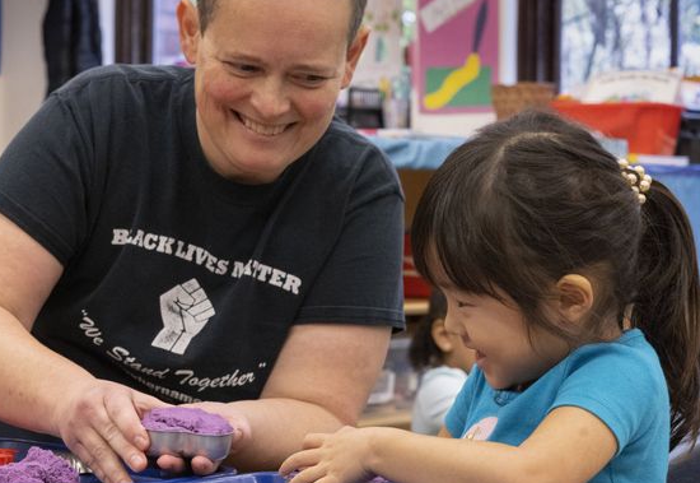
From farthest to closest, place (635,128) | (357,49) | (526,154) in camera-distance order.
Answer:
1. (635,128)
2. (357,49)
3. (526,154)

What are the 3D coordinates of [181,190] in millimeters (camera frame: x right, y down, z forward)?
(-196, -59, 1649)

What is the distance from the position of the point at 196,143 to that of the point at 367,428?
576 millimetres

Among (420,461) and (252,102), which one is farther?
(252,102)

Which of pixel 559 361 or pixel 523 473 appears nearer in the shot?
pixel 523 473

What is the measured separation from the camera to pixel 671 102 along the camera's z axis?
394 centimetres

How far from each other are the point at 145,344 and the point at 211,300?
91 mm

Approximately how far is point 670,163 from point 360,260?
2241 mm

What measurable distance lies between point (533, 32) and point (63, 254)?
13.9 ft

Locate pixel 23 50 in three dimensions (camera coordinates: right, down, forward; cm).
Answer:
(-165, -97, 713)

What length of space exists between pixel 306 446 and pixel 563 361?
0.26m

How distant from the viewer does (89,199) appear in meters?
1.62

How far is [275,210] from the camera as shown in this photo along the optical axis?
165 cm

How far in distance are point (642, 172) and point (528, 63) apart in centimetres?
420

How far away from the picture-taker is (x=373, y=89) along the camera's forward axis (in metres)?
4.58

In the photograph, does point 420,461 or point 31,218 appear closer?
point 420,461

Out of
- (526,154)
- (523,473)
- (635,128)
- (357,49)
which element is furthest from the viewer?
(635,128)

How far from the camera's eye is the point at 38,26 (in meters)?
7.09

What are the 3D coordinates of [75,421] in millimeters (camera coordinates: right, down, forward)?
(-253, 165, 1305)

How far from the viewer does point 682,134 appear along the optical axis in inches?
157

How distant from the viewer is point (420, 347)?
3338 mm

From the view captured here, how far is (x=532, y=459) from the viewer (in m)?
1.15

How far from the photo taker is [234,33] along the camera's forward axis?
1.47 m
